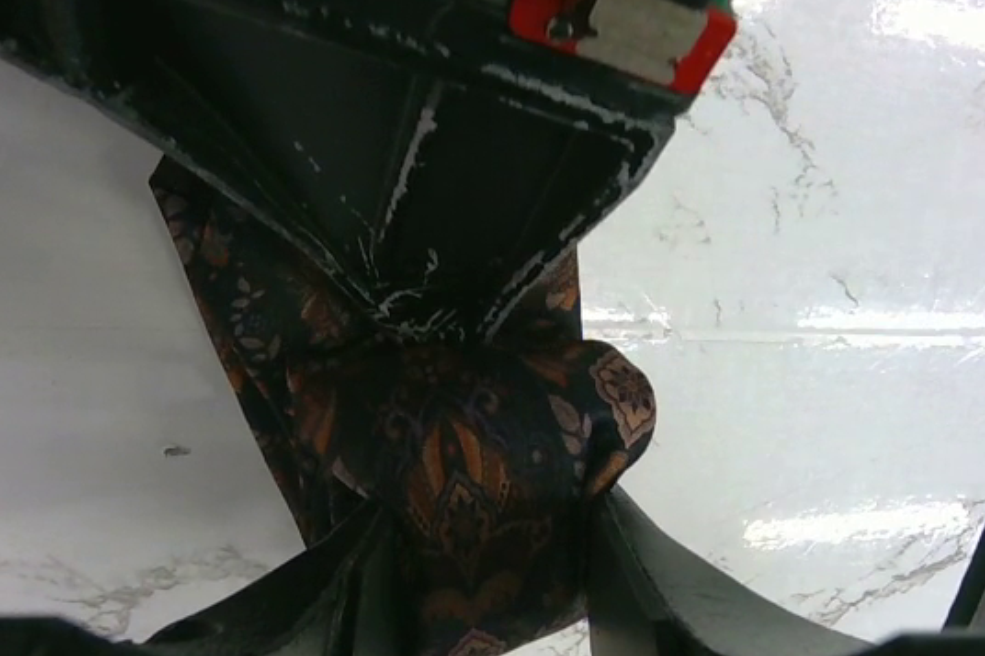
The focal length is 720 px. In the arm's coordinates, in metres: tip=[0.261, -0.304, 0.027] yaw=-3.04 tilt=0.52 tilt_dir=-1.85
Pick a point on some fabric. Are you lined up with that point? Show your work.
Fabric: pixel (489, 441)
Where the gripper would land: (496, 487)
Gap right in the image: about -0.006 m
Gap up in the image: about 0.023 m
Image right, in the arm's axes = (cos(yaw), sin(yaw)) = (cos(-3.04), sin(-3.04)) = (-0.995, -0.101)
Image up, in the arm's axes = (-sin(yaw), cos(yaw)) = (0.101, -0.995)
Move = gap right * image right + gap up * image up = -0.006 * (-0.995, -0.101) + 0.023 * (0.101, -0.995) = (0.008, -0.022) m
Target = tip + move = (0.261, -0.304) + (0.008, -0.022) = (0.269, -0.326) m
Length of the move = sqrt(0.008^2 + (-0.022)^2) = 0.023 m
Lined up (within 0.02 m)? 0.023 >= 0.02, so no
